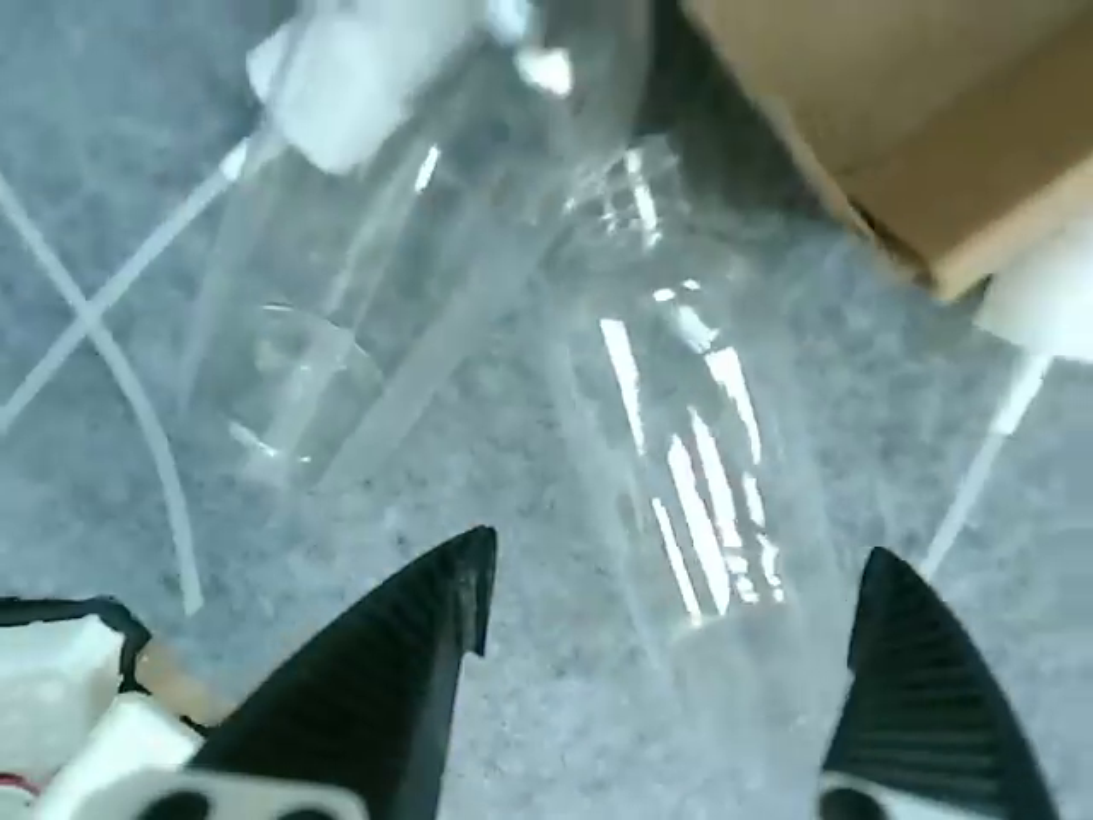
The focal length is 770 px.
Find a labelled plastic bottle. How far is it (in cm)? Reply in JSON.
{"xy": [388, 222], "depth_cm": 14.6}
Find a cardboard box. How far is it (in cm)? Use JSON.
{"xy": [935, 118], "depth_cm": 13.2}
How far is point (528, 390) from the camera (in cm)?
15.9
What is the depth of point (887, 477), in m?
0.163
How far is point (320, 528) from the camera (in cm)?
17.6
